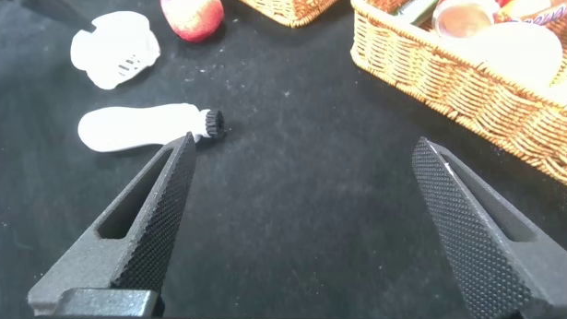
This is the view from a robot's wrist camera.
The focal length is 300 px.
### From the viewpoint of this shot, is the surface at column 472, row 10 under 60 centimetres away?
Yes.

